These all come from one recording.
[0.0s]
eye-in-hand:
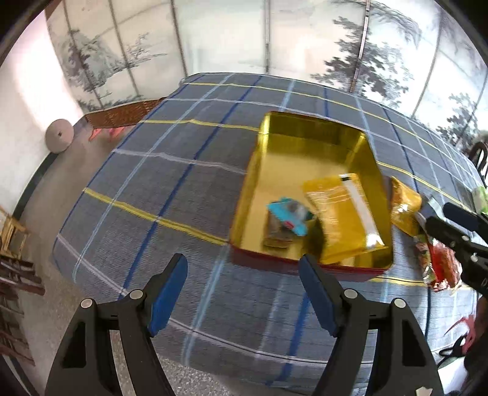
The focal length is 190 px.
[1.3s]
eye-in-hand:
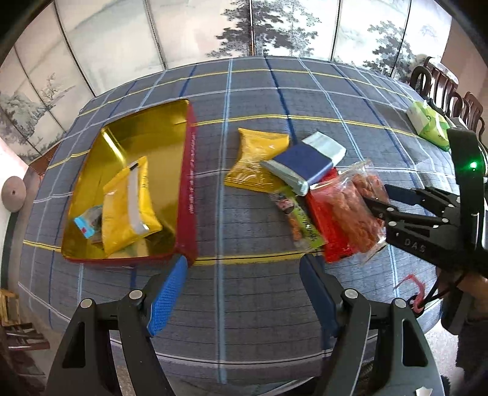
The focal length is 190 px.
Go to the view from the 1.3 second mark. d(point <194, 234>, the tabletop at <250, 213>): 6 centimetres
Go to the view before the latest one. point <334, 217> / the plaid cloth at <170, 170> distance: 24 centimetres
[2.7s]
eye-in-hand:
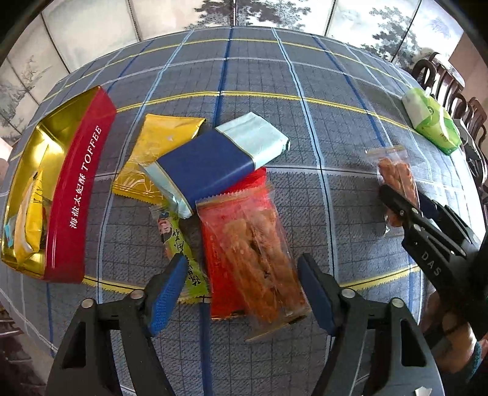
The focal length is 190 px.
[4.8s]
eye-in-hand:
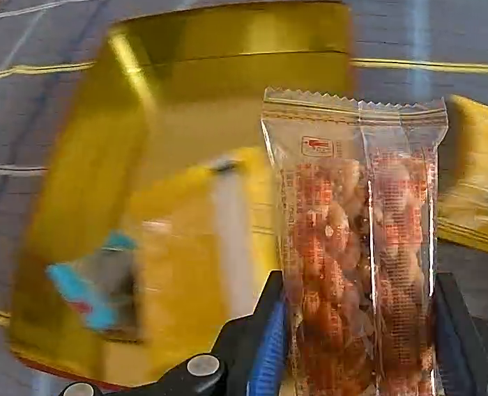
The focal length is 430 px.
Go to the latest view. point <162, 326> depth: 17 centimetres
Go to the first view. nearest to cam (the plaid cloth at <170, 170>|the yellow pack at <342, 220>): The yellow pack
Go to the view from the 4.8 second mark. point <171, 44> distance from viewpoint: 30 centimetres
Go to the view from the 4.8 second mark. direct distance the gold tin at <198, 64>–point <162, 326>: 21 centimetres
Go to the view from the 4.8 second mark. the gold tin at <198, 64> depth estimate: 32 centimetres
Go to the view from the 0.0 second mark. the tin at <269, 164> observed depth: 28 centimetres
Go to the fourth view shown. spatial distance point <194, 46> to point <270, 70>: 6 centimetres
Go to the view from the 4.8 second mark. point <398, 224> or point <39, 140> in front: Point <398, 224>
